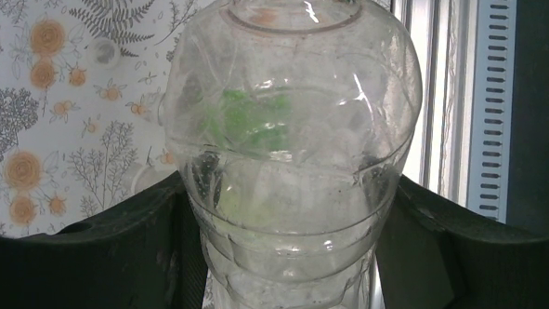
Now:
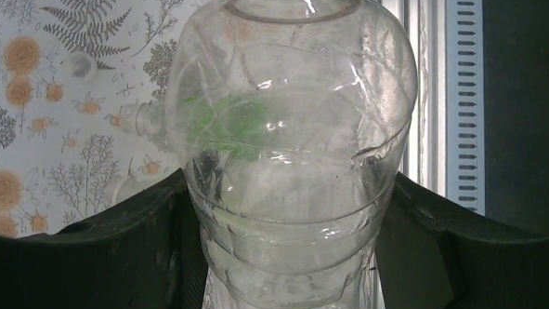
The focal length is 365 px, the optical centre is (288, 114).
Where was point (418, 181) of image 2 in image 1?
[438, 186]
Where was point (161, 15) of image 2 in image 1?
[186, 4]
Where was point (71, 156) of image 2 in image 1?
[91, 142]
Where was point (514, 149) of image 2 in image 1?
[540, 160]
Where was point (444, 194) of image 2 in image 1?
[463, 200]
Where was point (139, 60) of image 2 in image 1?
[163, 48]
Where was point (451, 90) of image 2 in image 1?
[479, 96]
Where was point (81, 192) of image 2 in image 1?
[99, 177]
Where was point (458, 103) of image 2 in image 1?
[485, 110]
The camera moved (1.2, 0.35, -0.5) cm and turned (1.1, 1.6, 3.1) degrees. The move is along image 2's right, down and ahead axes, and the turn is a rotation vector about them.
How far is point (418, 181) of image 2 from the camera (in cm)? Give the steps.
Match in image 1: (438, 186)
Lens distortion: small
Without the rotation = (438, 186) rotated by (-1.1, -1.6, -3.1) degrees = (431, 185)
Parallax in x = 431 - 418 = 13 px
Pixels from centre = 431 - 288 = 143 px
Depth = (focal length × move right - pixels from centre × move ahead) / parallax = (365 × 1.2 - 143 × (-0.5)) / 13 = (438 - (-71.5)) / 13 = 509.5 / 13 = 39.2 cm
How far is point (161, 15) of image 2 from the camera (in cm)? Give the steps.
Match in image 1: (186, 4)
Lens distortion: small
Without the rotation = (186, 4) rotated by (-1.1, -1.6, -3.1) degrees = (170, 17)
Parallax in x = 170 - 161 = 9 px, too small to triangulate
Estimated depth ≈ 39.9 cm
